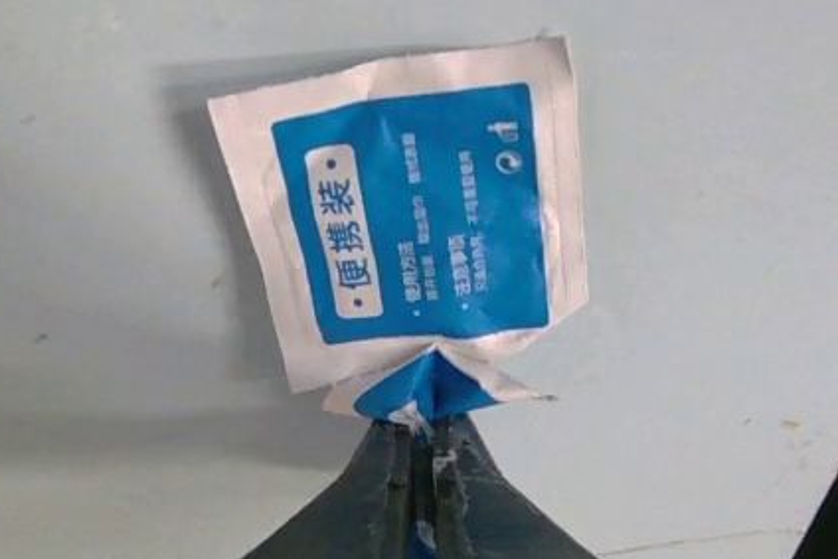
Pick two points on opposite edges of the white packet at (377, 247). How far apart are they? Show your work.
Real size ≈ 5.1 cm
Opposite edges: (264, 275), (580, 200)
Size in pixels = √((580 - 264)² + (275 - 200)²) = 325 px
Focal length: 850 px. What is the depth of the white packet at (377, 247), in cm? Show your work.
Distance = focal length × real size / size in pixels = 850 × 5.1 / 325 = 13.3 cm
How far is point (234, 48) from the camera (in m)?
0.12
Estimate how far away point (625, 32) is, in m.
0.11
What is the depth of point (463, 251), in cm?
13.0
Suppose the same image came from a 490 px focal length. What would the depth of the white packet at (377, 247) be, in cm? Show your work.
Distance = focal length × real size / size in pixels = 490 × 5.1 / 325 = 7.7 cm
